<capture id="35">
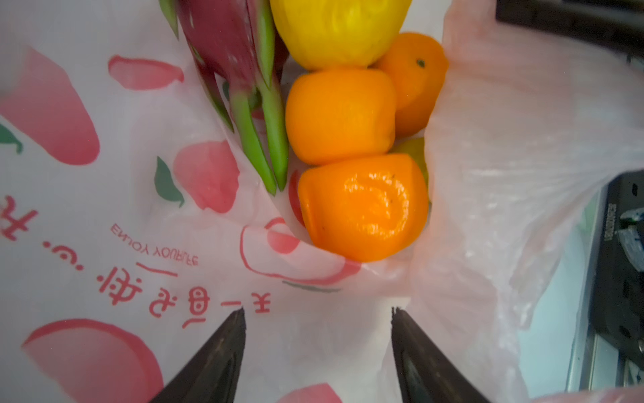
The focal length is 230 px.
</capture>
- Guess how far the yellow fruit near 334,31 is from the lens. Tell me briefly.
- Estimated at 4.0in.
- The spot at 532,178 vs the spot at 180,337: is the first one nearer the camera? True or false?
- True
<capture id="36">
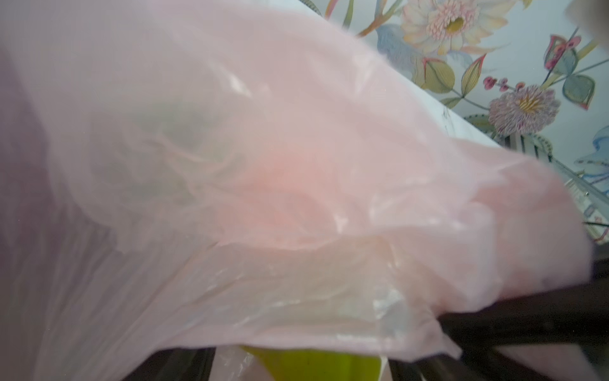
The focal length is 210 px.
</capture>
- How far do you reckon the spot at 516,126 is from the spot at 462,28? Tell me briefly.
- It comes to 7.5in.
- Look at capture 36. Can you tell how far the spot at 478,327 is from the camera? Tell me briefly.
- It's 3.0in away.
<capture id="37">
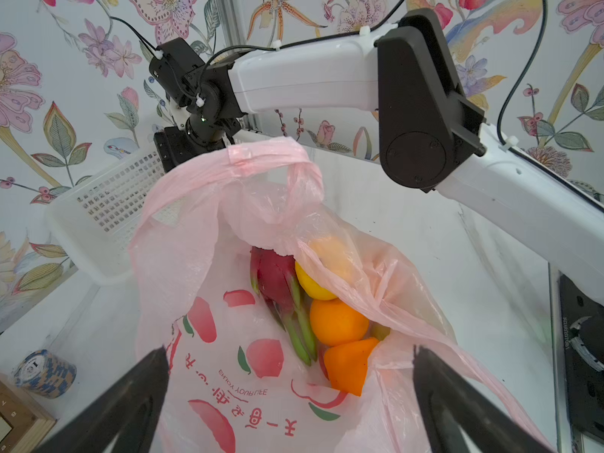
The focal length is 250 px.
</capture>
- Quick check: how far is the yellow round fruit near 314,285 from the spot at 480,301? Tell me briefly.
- Just about 9.9in.
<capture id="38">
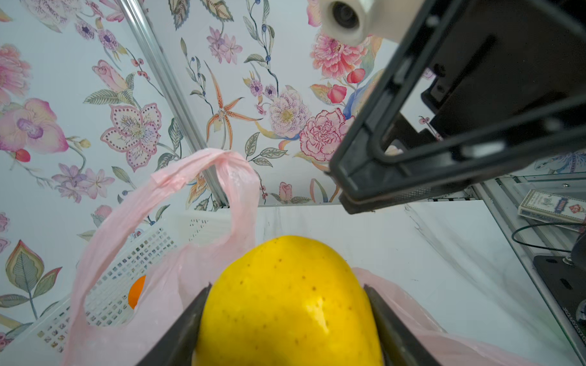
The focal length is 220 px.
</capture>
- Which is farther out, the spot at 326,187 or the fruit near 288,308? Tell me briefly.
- the spot at 326,187
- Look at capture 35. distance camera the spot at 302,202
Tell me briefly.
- About 5.2in.
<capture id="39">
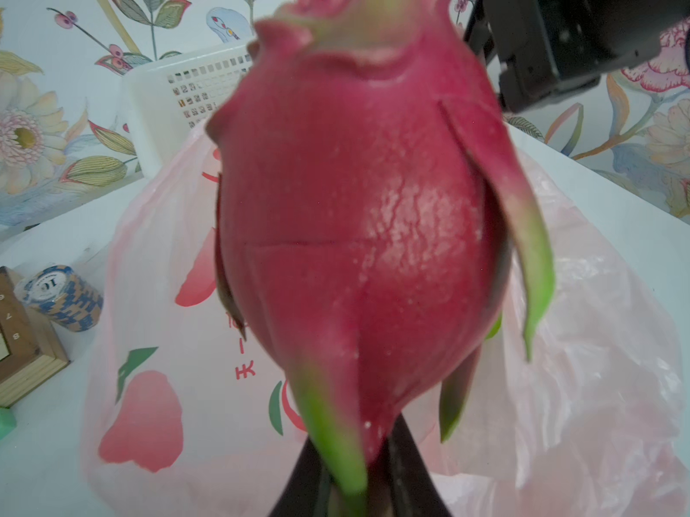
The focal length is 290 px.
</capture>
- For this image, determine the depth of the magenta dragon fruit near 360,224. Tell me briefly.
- 2.2in.
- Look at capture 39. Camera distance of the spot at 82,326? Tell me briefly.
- I'd say 11.5in.
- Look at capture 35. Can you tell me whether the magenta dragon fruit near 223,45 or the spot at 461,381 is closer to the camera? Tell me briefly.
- The spot at 461,381 is the nearer one.
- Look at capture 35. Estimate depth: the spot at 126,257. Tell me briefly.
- Maybe 5.3in.
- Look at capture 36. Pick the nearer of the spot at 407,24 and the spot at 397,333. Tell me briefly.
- That would be the spot at 397,333.
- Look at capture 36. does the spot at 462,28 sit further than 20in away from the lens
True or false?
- False
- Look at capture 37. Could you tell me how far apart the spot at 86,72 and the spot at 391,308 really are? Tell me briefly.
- Roughly 23.5in.
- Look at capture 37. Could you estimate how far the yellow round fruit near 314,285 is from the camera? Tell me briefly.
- The yellow round fruit near 314,285 sits about 11.9in away.
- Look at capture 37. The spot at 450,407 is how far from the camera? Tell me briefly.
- Estimated at 3.1in.
